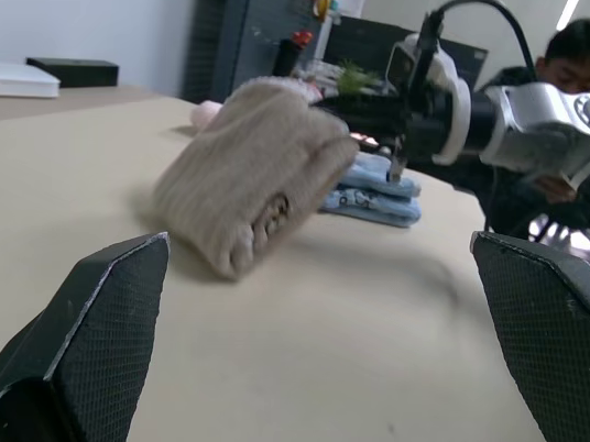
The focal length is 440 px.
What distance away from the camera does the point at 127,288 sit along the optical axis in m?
0.08

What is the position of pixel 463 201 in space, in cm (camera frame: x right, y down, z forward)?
(25.3, -2.9, 65.6)

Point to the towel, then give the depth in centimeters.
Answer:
(253, 169), 29.7 centimeters

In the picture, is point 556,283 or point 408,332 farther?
point 408,332

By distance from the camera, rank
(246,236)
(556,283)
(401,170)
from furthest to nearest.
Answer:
(401,170) → (246,236) → (556,283)

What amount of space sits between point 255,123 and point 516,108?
0.20 m

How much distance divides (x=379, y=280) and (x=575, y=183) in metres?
0.17

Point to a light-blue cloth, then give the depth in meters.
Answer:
(374, 185), 0.474 meters

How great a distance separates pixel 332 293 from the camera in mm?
314

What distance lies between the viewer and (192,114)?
601 mm

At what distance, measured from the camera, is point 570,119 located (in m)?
0.31

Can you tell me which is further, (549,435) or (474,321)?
(474,321)

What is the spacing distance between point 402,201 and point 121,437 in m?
0.44

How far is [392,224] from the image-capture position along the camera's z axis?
0.49 m

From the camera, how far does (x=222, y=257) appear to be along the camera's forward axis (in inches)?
11.30

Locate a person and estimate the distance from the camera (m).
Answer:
(577, 55), 1.037 m

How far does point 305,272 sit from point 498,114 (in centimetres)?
18.5

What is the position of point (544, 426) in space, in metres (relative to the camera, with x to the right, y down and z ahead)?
(0.042, 0.035, 0.075)

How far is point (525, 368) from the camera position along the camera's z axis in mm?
80

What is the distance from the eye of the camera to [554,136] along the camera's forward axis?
317 mm
